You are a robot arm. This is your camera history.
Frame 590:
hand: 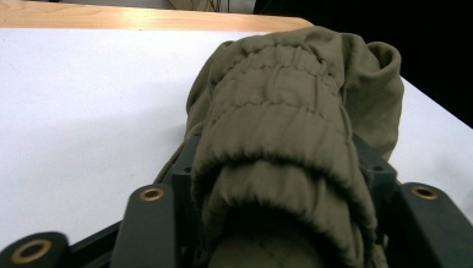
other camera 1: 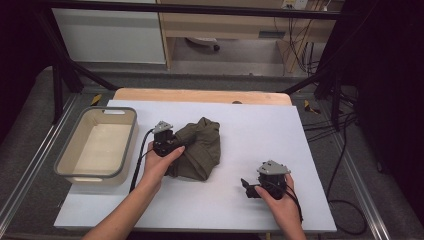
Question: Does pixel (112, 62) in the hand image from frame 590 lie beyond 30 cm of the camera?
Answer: no

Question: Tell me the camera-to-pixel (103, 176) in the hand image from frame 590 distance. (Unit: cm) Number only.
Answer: 16

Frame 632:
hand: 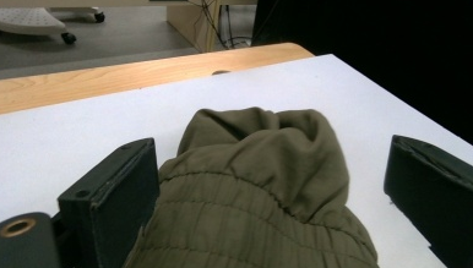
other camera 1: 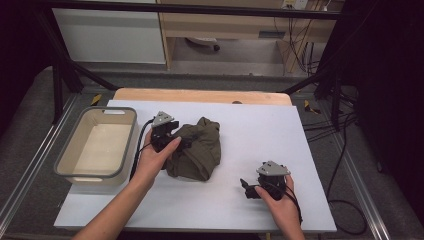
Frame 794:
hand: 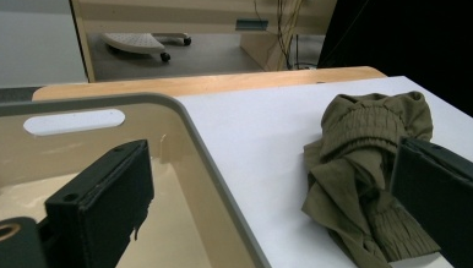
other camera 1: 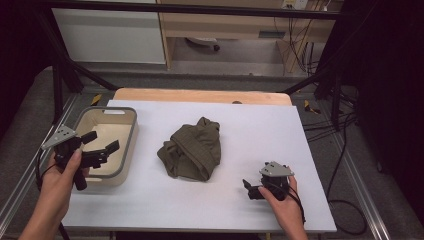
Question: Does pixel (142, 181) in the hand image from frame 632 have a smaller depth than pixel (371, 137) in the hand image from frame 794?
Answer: yes

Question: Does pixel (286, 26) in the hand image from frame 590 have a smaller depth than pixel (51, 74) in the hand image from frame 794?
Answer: yes

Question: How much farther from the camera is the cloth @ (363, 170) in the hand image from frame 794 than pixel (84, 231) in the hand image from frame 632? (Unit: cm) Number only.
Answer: 18

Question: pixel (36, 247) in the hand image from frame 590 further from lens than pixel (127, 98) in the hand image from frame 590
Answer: no

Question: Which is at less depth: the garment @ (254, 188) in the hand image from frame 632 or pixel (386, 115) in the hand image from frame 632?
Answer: garment @ (254, 188) in the hand image from frame 632

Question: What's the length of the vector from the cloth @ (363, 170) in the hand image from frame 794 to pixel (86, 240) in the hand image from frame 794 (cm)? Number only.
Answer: 23

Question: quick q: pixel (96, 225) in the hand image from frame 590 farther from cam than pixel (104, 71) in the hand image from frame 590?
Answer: no

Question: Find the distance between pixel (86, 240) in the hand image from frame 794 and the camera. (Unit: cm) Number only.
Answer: 6

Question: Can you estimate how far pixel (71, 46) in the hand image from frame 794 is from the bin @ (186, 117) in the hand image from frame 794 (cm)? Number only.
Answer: 129

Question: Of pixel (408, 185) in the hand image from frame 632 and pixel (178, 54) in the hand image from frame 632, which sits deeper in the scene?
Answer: pixel (178, 54) in the hand image from frame 632

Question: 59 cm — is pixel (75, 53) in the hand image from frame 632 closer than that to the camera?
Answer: no

